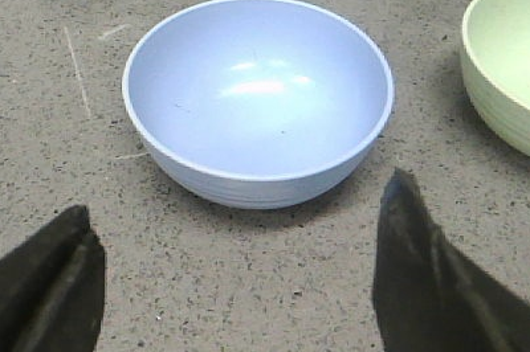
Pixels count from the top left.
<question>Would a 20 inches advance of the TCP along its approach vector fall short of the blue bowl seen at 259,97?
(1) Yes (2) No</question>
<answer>(2)</answer>
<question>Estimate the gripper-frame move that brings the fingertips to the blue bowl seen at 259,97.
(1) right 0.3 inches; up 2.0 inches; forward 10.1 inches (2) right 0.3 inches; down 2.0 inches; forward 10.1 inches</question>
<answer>(2)</answer>
